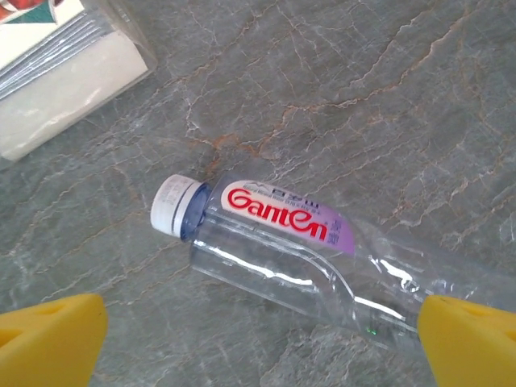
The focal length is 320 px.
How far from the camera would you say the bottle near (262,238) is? 141 mm
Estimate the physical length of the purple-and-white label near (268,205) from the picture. 62 mm
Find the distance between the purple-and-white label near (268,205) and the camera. 144 mm
